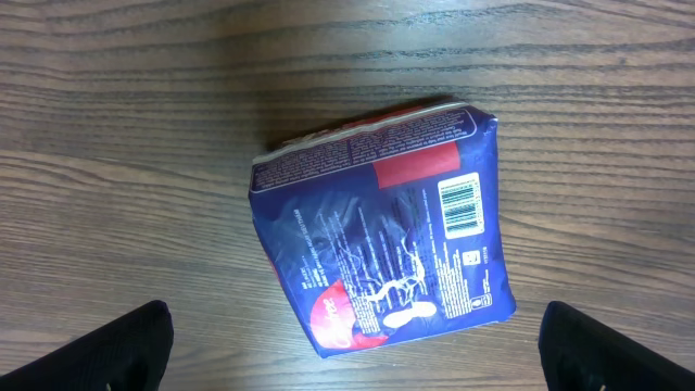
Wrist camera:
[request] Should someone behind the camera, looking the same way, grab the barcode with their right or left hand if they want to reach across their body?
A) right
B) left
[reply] B
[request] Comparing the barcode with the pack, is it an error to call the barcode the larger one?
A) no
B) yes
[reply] B
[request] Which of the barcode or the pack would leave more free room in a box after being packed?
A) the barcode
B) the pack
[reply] A
